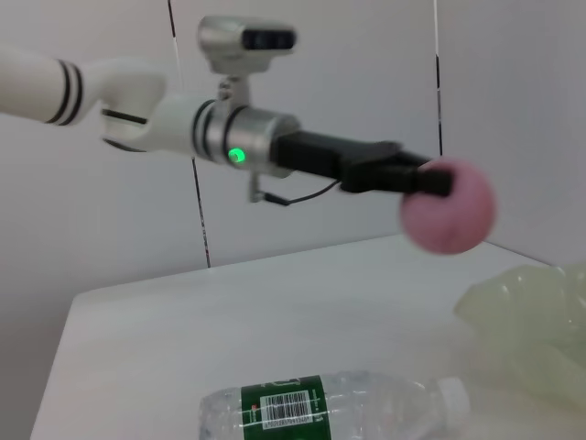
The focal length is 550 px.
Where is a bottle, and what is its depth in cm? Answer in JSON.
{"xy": [339, 409], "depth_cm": 35.7}
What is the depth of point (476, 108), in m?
0.806
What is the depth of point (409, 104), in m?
0.884
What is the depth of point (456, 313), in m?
0.476
